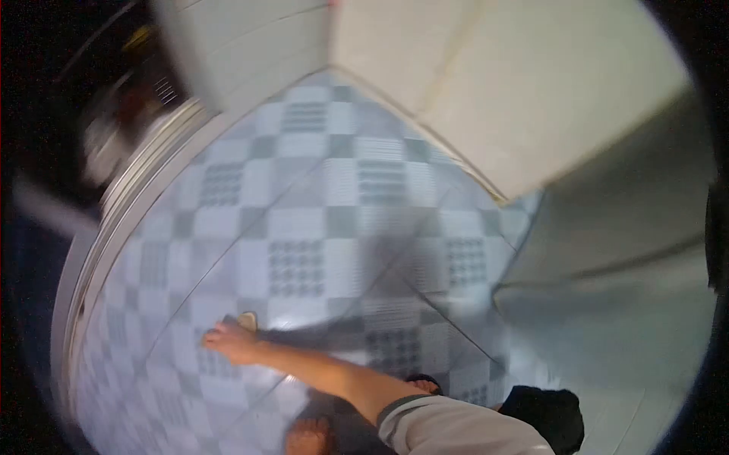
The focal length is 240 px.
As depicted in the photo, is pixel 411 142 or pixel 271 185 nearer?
pixel 271 185

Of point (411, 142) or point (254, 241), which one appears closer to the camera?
point (254, 241)

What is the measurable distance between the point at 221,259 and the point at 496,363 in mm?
796

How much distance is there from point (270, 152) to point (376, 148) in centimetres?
29.5

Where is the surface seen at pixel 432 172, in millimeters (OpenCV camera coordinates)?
(178, -172, 618)

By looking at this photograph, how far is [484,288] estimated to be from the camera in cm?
58.9

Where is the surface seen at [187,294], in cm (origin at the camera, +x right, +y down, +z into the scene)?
(-45.3, 15.1, 44.2)

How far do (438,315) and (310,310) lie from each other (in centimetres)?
31.0

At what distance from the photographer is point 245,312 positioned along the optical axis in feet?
1.51

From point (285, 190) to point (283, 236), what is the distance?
0.12m

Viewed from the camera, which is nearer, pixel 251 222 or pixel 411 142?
pixel 251 222

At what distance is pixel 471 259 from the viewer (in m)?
0.60

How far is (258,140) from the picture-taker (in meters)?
0.57

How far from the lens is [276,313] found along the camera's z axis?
472 millimetres

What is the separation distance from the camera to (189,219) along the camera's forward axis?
47.7cm

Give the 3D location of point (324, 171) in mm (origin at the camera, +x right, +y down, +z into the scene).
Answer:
(-113, -163, 582)

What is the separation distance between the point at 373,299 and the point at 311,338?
0.550 feet

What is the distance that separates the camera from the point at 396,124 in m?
0.64

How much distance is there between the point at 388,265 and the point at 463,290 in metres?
0.22

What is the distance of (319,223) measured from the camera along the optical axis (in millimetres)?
548

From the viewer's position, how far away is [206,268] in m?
0.47
